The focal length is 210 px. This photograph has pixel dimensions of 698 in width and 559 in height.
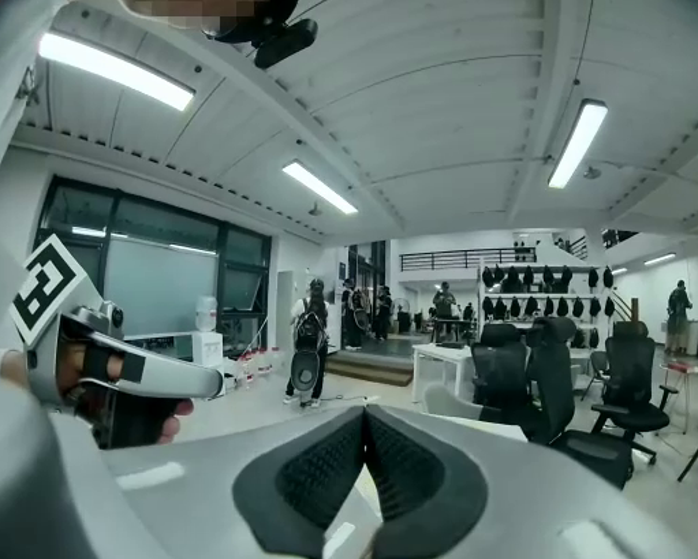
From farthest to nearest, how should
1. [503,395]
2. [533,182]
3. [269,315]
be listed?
1. [269,315]
2. [533,182]
3. [503,395]

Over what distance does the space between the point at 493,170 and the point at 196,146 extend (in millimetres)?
3406

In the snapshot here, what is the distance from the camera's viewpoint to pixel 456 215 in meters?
3.349

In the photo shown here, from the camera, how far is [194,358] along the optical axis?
2.231 meters

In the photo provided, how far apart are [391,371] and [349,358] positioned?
3.047ft

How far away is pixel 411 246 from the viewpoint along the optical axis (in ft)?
28.224

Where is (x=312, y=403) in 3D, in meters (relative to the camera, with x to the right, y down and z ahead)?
(-0.471, 1.500, 2.237)

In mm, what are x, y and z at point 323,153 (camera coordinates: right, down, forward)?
(-268, -1257, 1940)

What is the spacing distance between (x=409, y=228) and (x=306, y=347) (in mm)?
2919

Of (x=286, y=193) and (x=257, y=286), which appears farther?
(x=257, y=286)

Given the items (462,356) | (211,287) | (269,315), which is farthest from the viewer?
(269,315)

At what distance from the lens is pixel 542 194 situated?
221.2cm

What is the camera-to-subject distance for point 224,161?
218.5 cm

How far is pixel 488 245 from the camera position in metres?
7.452

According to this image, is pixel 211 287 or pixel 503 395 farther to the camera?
pixel 211 287

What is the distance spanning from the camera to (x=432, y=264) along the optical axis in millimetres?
7996

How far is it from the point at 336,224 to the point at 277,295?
180.3cm

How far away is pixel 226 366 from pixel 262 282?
1.713 metres

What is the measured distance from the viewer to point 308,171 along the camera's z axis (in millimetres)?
1928

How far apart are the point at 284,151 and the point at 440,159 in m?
1.722

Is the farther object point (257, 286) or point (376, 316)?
point (376, 316)

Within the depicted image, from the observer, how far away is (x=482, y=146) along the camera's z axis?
1.763 metres

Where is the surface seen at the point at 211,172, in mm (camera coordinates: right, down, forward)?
(-1802, -1425, 2356)
